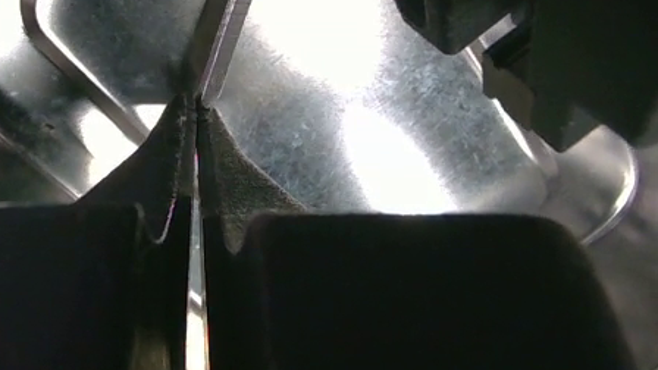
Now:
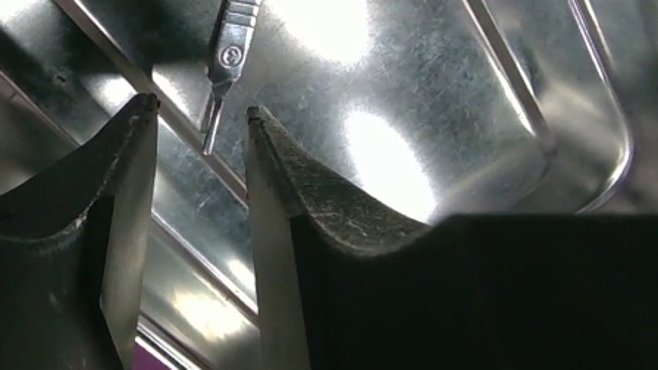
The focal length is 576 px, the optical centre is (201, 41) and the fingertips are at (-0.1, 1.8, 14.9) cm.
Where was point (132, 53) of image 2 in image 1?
[121, 98]
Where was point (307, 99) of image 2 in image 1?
[301, 137]
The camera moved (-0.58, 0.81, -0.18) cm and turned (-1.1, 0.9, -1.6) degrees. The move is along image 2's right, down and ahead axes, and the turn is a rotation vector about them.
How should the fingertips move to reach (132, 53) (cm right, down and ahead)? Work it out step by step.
Match in image 1: (121, 98)
Lens distortion: small
Corrected for the turn = (121, 98) rotated by (1.1, -0.9, 1.6) degrees = (110, 85)
Shift in y = 85 - 53 = 32 px
Pixels from centre = 85 - 41 = 44 px
Depth = (focal length * move down - pixels from centre * move ahead) / shift = (576 * 0.81 - 44 * (-0.18)) / 32 = (466.56 - (-7.92)) / 32 = 474.48 / 32 = 14.8 cm
Right of the camera = (x - centre x) * depth / focal length = (132 - 201) * 14.8 / 576 = -1.8 cm
Down from the camera = (y - centre y) * depth / focal length = (53 - 41) * 14.8 / 576 = 0.3 cm
Offset = (right, down, depth) - fingertips = (-1.8, 0.3, 14.8) - (-0.1, 1.8, 14.9) = (-1.7, -1.5, -0.1) cm
Would closing now pinch that exact spot? maybe
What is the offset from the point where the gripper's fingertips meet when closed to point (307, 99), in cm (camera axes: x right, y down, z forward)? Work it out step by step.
Match in image 1: (301, 137)
Lens distortion: small
Corrected for the turn = (301, 137) rotated by (1.1, -0.9, 1.6) degrees = (289, 128)
Shift in y = 128 - 99 = 29 px
Pixels from centre = 128 - 41 = 87 px
Depth = (focal length * move down - pixels from centre * move ahead) / shift = (576 * 0.81 - 87 * (-0.18)) / 29 = (466.56 - (-15.66)) / 29 = 482.22 / 29 = 16.6 cm
Right of the camera = (x - centre x) * depth / focal length = (307 - 201) * 16.6 / 576 = 3.1 cm
Down from the camera = (y - centre y) * depth / focal length = (99 - 41) * 16.6 / 576 = 1.7 cm
Offset = (right, down, depth) - fingertips = (3.1, 1.7, 16.6) - (-0.1, 1.8, 14.9) = (3.2, -0.1, 1.7) cm
Would closing now pinch that exact spot? maybe
